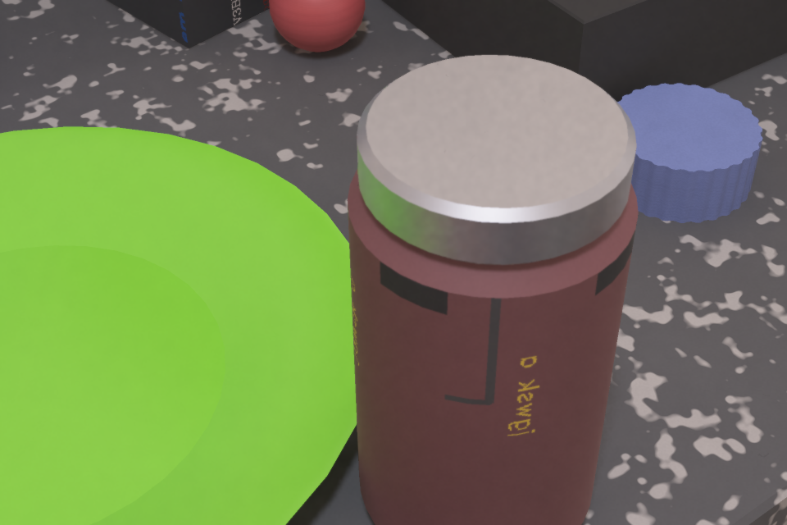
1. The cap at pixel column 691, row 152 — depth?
I'd say 0.421 metres.
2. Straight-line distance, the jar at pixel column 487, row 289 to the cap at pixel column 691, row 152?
~0.196 metres
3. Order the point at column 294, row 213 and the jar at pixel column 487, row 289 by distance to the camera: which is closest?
The nearer one is the jar at pixel column 487, row 289.
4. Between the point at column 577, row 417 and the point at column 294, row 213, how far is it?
Best guess: 0.151 metres.
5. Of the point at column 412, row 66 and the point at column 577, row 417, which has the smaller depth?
Should be the point at column 577, row 417.
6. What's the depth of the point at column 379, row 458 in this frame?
Estimated at 0.304 metres.
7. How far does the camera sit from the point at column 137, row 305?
I'd estimate 0.393 metres.
